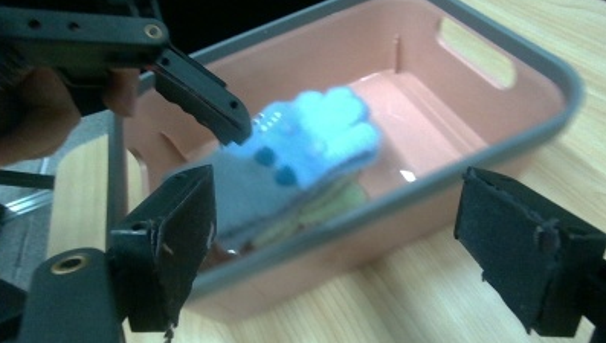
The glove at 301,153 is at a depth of 20.7 centimetres.
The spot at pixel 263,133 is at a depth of 22.2 centimetres.
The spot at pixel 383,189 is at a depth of 25.7 centimetres.
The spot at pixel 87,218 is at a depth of 30.5 centimetres.
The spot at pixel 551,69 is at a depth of 18.9 centimetres.
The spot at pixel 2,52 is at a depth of 9.8 centimetres.
